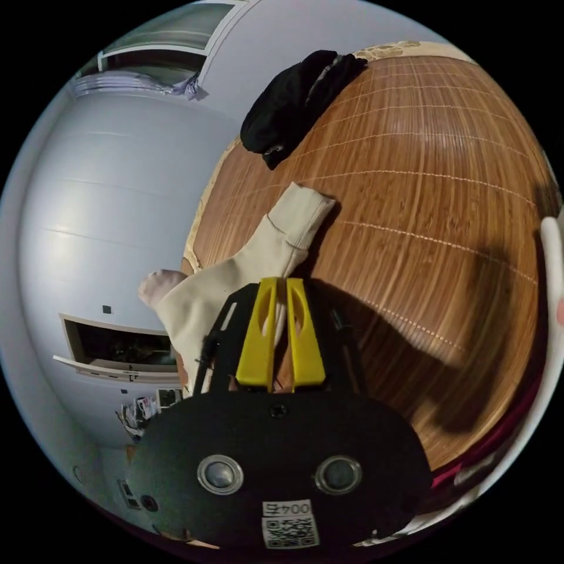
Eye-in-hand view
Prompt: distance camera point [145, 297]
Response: About 249 millimeters

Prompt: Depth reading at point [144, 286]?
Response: About 249 millimeters

